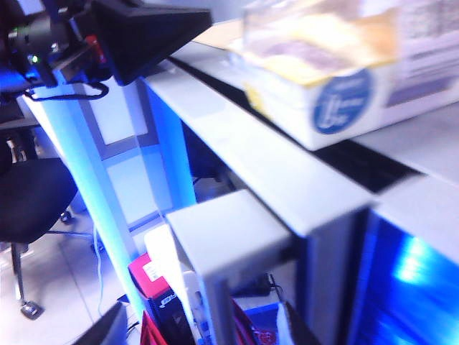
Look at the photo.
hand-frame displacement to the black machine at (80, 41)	4.1 in to the left, then 1.5 in up, then 7.3 in forward
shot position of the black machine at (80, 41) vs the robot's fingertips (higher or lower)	higher
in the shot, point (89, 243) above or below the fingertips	above
